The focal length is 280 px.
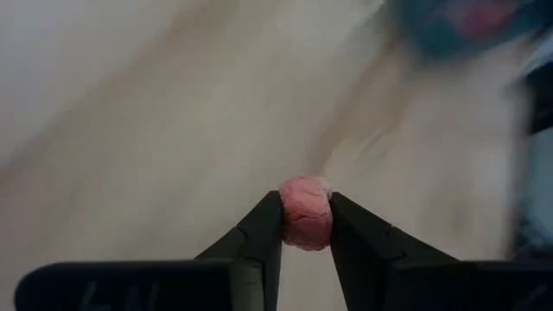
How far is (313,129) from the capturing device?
20.1cm

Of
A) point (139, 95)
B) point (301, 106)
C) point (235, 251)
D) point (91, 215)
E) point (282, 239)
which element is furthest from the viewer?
point (301, 106)

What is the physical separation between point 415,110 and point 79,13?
0.260 meters

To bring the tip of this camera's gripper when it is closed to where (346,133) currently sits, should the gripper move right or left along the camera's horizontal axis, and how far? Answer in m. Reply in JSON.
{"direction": "right", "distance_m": 0.041}

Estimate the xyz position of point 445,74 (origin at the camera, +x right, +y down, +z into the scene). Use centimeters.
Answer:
(17.5, -8.8, 29.2)

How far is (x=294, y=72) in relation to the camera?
0.208 meters

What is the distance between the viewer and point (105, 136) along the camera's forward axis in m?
0.145

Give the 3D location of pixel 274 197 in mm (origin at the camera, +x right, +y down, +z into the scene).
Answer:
(-2, 14, 101)

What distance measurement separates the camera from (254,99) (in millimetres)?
188

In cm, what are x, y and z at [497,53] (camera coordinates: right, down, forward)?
(28.3, -13.6, 35.8)

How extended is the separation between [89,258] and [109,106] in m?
0.077

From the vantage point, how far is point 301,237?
90 millimetres

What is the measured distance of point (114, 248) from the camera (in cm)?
13.3

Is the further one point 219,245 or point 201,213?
point 201,213

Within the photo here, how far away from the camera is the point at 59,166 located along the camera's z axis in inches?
5.24

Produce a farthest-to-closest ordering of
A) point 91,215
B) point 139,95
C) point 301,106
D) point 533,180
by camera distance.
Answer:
point 533,180 > point 301,106 > point 139,95 > point 91,215

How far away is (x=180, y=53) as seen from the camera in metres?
0.175

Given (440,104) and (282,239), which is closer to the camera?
(282,239)

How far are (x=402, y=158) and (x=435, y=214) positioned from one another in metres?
0.053

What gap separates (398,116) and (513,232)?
6.38 inches

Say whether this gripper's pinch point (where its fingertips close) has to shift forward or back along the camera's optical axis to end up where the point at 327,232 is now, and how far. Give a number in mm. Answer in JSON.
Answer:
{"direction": "back", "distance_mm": 19}

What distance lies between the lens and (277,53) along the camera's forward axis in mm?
207

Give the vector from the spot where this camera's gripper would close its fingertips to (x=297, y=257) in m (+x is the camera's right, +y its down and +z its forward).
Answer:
(0.001, 0.041, 0.060)

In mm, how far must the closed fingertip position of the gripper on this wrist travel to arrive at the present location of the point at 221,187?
68

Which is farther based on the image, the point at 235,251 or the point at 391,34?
the point at 391,34

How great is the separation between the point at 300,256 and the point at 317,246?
0.277ft
